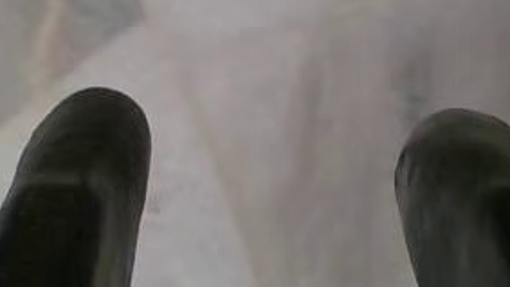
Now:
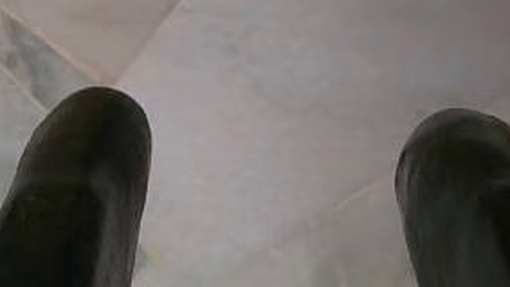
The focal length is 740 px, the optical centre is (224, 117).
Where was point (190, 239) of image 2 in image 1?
[191, 6]
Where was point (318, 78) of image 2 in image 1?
out of view
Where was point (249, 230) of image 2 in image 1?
[250, 11]
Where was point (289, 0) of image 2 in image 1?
out of view
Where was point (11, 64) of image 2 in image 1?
out of view
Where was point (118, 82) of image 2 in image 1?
out of view
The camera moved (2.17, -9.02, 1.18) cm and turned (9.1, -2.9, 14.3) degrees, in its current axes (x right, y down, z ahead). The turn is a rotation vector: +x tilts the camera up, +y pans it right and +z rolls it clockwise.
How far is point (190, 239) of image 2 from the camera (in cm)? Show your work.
Match in image 1: (191, 6)
Lens distortion: small
Corrected for the turn = (191, 6) rotated by (-9.1, 2.9, -14.3) degrees = (217, 130)
Parallax in y = 130 - 239 = -109 px
Pixels from centre = 130 - 117 = 13 px
Depth = (focal length * move down - pixels from centre * move ahead) / parallax = (740 * (-9.02) - 13 * 1.18) / (-109) = (-6674.8 - 15.34) / (-109) = -6690.14 / (-109) = 61.4 cm
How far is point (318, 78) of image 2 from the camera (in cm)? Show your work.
Match in image 1: out of view, so can't triangulate
Estimated depth ≈ 64.2 cm
